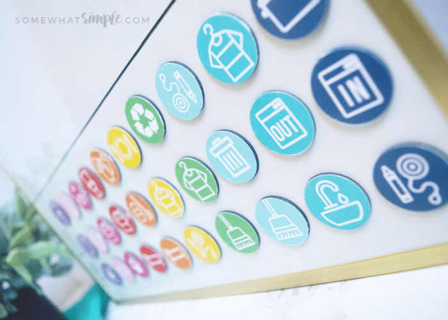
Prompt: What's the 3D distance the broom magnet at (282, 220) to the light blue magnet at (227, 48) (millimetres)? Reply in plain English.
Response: The estimated distance from the light blue magnet at (227, 48) to the broom magnet at (282, 220) is 68 mm.

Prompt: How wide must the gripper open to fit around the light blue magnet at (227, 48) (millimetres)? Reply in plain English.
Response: The real-world width of the light blue magnet at (227, 48) is close to 24 mm.

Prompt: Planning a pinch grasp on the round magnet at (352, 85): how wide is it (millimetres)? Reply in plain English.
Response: The round magnet at (352, 85) has a width of 24 mm.

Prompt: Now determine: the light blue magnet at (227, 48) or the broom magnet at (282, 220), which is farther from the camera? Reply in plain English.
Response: Between the light blue magnet at (227, 48) and the broom magnet at (282, 220), the object deeper in the scene is the broom magnet.

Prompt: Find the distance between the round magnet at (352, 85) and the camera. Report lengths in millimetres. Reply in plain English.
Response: The round magnet at (352, 85) appears at a camera distance of 92 mm.

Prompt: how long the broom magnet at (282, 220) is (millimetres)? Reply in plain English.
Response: The longest measurement of the broom magnet at (282, 220) is around 24 mm.

